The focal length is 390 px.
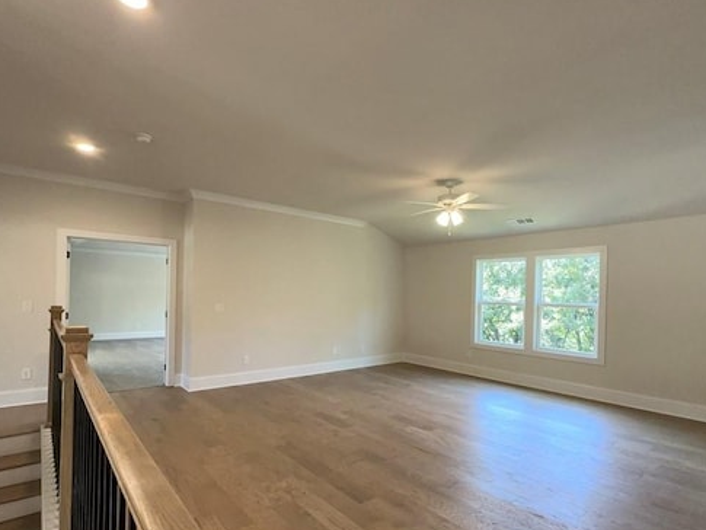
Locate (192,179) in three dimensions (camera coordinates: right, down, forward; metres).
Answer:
(-1.91, -0.99, 4.61)

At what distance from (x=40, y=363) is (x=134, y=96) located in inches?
129

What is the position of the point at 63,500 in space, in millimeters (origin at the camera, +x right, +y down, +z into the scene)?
(-1516, 1232, 1875)

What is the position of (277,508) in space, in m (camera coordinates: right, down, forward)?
(-0.50, 1.60, 2.39)

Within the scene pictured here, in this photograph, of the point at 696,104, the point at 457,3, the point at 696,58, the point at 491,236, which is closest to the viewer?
the point at 457,3

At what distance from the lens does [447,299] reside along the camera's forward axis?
716 cm

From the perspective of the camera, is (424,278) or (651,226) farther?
(424,278)

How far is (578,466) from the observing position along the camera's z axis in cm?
317

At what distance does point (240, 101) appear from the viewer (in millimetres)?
2773

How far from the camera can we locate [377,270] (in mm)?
7420

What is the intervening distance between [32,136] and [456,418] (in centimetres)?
496

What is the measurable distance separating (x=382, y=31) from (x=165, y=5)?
104 centimetres

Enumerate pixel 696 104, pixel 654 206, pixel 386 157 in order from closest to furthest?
pixel 696 104 → pixel 386 157 → pixel 654 206

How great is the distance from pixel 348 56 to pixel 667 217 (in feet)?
15.5

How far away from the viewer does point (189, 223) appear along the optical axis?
5.20 meters

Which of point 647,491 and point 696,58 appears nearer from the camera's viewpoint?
point 696,58

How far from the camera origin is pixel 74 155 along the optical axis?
151 inches

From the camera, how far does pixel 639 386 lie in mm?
4963

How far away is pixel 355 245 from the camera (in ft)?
23.1

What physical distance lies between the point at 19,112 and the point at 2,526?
2.94 m

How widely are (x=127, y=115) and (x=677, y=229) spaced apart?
6.02 metres

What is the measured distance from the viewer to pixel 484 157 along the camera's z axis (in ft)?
12.2

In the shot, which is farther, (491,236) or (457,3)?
(491,236)
